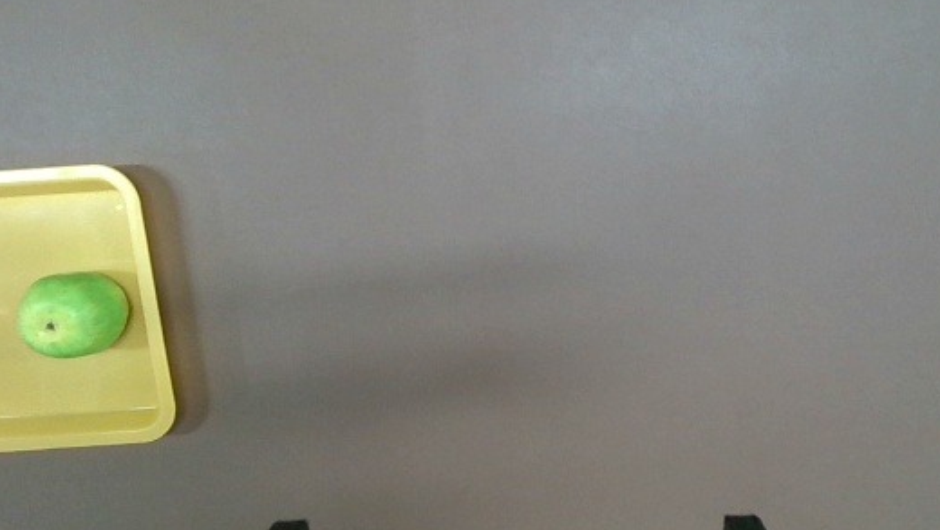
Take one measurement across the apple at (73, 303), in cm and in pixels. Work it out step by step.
Physical span ~ 7.4 cm
Edge pixels: (73, 274), (73, 357)
Apparent span = 357 - 274 = 83 px
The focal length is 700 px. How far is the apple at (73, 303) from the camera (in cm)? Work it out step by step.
Depth = focal length * physical span / apparent span = 700 * 7.4 / 83 = 62.4 cm
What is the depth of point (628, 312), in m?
0.670
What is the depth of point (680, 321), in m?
0.671
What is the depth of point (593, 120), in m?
0.637
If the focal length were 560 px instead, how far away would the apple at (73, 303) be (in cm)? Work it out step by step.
Depth = focal length * physical span / apparent span = 560 * 7.4 / 83 = 49.9 cm
